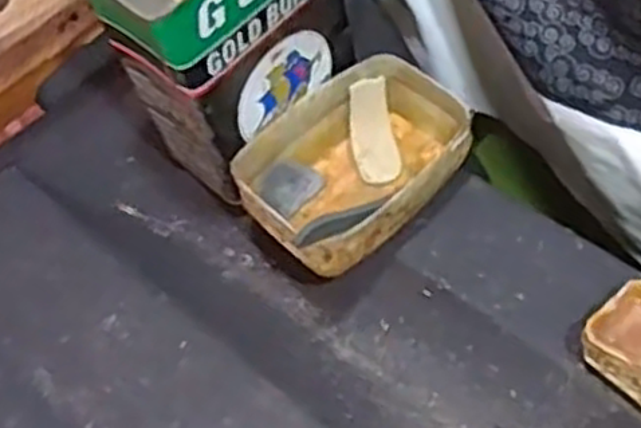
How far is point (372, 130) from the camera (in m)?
0.77
